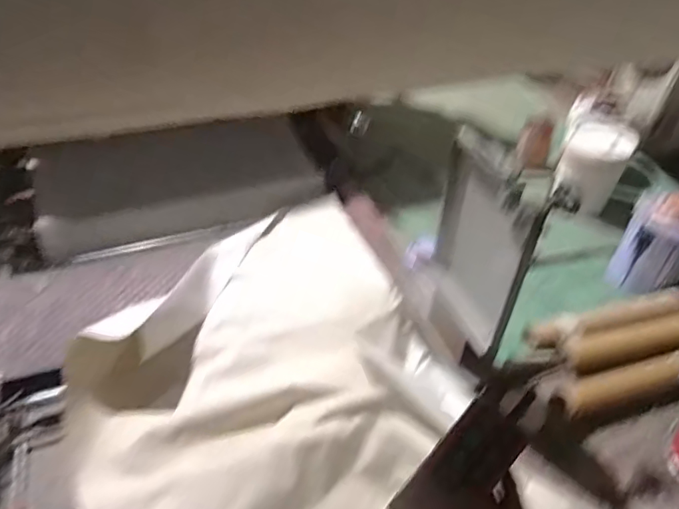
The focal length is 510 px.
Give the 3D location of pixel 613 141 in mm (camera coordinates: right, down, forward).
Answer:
(1294, -534, 2364)

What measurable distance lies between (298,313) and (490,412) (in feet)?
4.861

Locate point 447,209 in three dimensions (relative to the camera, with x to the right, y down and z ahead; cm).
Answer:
(34.8, -14.3, 162.5)

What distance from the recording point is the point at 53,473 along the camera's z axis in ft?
5.179

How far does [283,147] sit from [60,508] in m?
1.672

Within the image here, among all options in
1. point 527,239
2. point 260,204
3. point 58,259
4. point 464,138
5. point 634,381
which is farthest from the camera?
point 260,204

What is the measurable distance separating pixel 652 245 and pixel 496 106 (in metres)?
1.072

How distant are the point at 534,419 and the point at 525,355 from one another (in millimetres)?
245

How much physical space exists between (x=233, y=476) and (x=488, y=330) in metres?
0.879

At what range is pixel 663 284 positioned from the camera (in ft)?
6.847

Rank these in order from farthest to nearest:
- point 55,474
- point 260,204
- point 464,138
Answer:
point 260,204 → point 55,474 → point 464,138

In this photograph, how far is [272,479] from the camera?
1504mm

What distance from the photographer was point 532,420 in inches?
68.45

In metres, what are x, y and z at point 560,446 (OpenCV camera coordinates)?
(0.760, 0.662, 1.692)

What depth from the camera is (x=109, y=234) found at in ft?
7.497

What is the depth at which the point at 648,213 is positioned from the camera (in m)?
1.953

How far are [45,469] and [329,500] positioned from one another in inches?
34.27

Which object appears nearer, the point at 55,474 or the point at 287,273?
the point at 55,474

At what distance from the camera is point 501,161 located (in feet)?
4.257

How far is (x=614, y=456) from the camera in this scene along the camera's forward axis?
169.3 centimetres

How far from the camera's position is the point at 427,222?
2517 millimetres

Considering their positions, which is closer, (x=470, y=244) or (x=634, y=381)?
(x=470, y=244)
